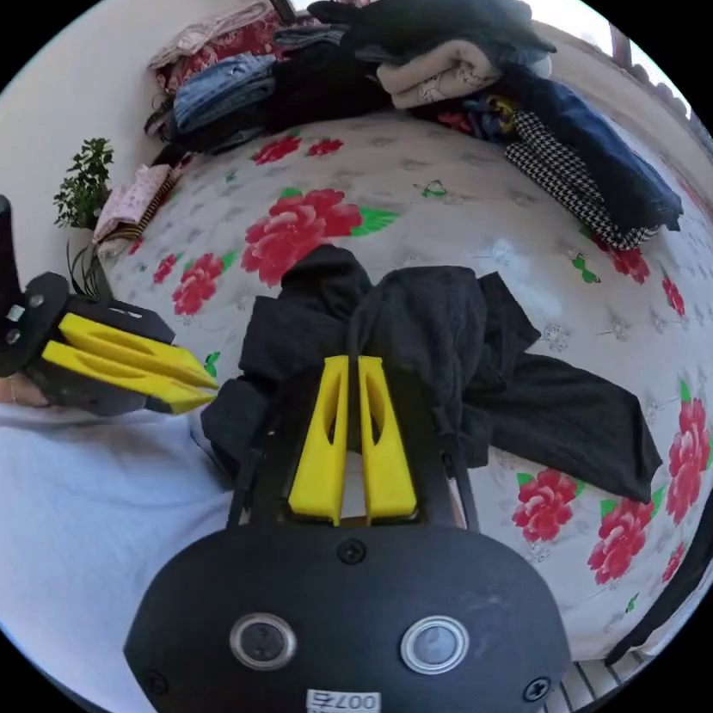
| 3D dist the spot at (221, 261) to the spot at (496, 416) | 50.5 cm |
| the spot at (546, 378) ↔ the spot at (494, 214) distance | 25.9 cm |
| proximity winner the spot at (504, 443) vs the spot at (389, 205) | the spot at (504, 443) |
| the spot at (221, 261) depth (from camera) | 39.9 cm |
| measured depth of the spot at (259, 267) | 36.6 cm |
